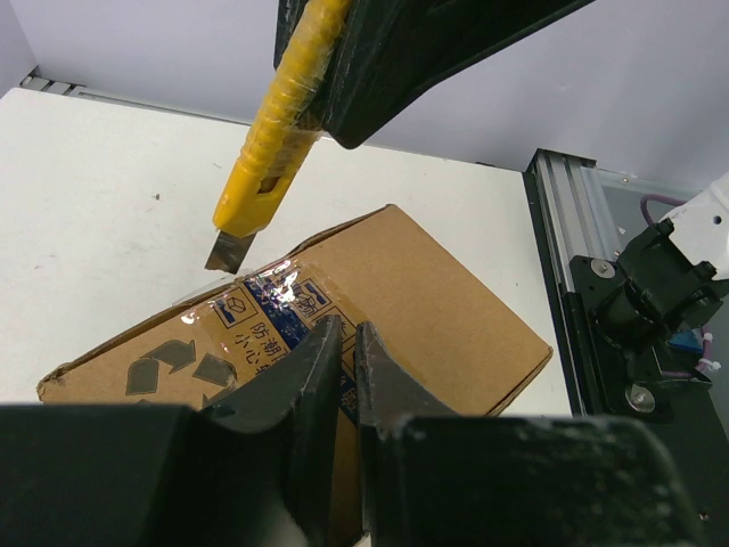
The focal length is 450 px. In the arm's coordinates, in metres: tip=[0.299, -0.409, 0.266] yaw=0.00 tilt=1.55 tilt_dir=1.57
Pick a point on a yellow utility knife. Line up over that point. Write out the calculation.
Yellow utility knife: pixel (281, 133)
Going straight down, the gripper lands at: (346, 333)
Gap right in the image ≈ -0.025 m
Gap up in the image ≈ 0.029 m
Image right, in the arm's axes = (cos(yaw), sin(yaw)) = (cos(0.00), sin(0.00)) = (1.000, 0.000)
Image up, in the arm's axes = (-sin(yaw), cos(yaw)) = (0.000, 1.000)
Move = gap right × image right + gap up × image up = -0.025 × (1.000, 0.000) + 0.029 × (0.000, 1.000) = (-0.025, 0.029) m
Goal = tip + move = (0.299, -0.409) + (-0.025, 0.029) = (0.274, -0.380) m
Length of the move = √((-0.025)² + 0.029²) = 0.038 m
Lined up to begin with (within 0.02 m)? 0.038 ≥ 0.02, so no
